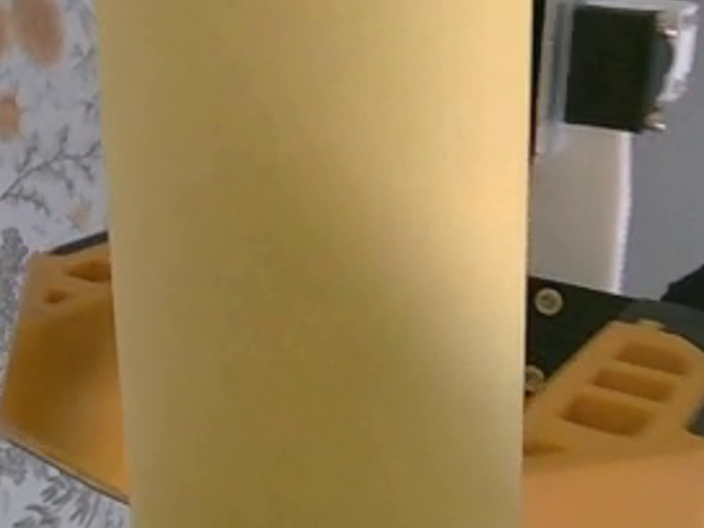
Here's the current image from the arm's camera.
The picture puts the surface at (684, 410) at a depth of 13.8 cm.
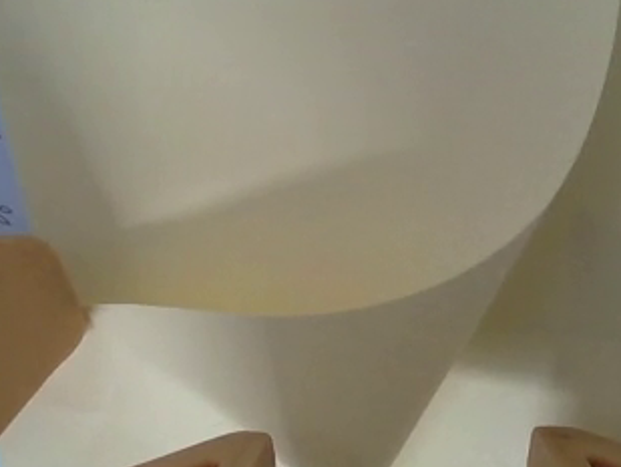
The picture puts the surface at (37, 11) at a depth of 12.0 cm.
